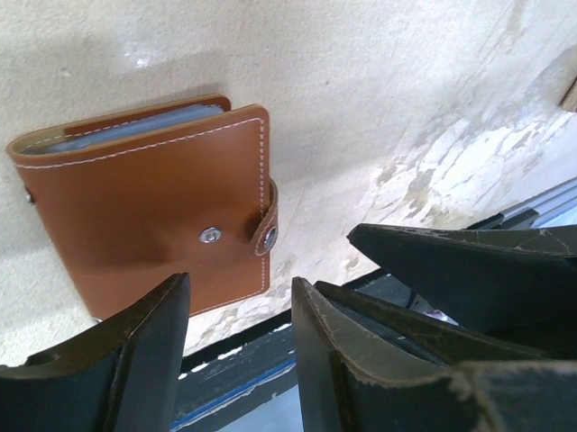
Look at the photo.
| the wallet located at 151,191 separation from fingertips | 4.8 cm. |
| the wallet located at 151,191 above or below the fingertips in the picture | Above. |
